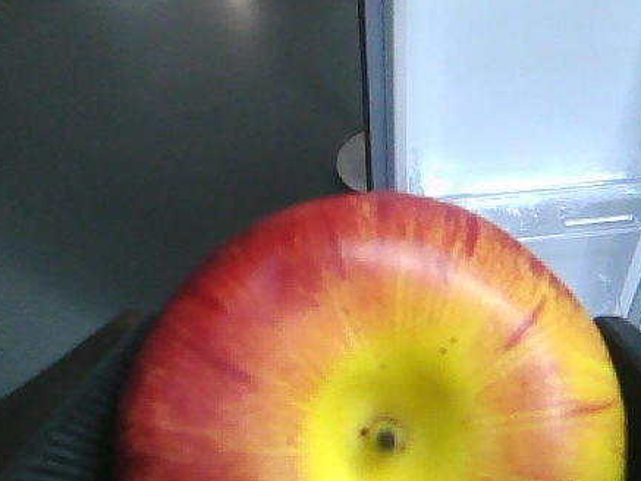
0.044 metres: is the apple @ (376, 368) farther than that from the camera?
yes
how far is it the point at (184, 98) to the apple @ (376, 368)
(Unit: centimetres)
About 218.3 centimetres.
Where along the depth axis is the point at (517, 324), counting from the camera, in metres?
It's roughly 0.095 metres from the lens.
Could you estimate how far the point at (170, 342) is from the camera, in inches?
Roughly 3.8 inches from the viewpoint.
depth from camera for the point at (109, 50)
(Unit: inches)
It's about 95.1 inches away.
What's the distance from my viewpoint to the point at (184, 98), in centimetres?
Estimated at 219.2 centimetres.
